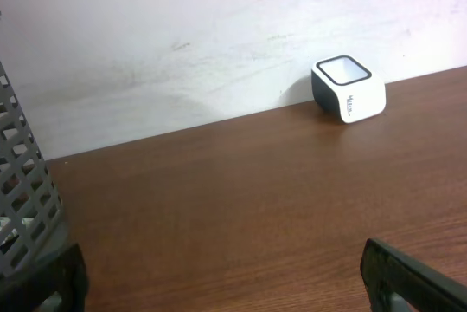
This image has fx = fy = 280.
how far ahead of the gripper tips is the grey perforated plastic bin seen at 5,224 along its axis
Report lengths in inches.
About 6.1 inches.

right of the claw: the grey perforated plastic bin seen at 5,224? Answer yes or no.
No.

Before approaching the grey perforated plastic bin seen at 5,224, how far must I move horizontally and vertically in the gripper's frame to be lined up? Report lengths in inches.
8.9 inches left / 4.6 inches down.

